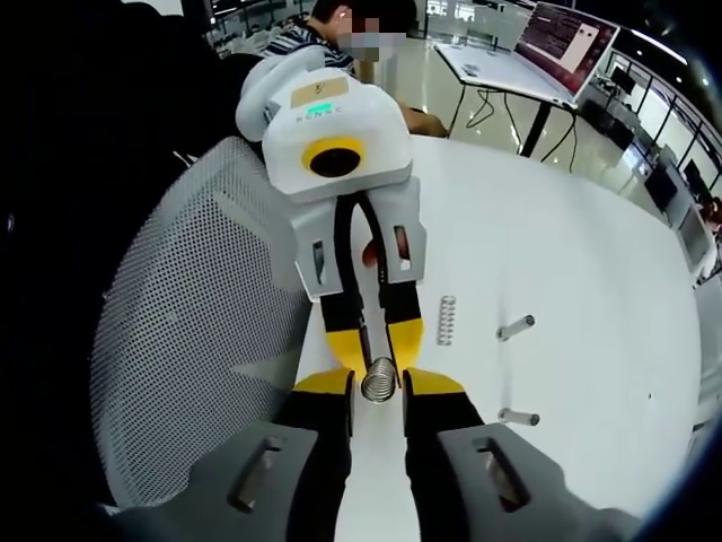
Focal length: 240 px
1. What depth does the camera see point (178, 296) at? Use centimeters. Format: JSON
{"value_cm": 14.1}
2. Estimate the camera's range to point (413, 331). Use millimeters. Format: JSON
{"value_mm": 134}
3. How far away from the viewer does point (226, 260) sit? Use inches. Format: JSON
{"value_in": 7.2}
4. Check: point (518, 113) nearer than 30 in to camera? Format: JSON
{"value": false}
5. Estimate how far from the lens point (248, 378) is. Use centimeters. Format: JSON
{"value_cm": 19.7}
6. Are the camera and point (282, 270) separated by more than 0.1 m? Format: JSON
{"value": true}
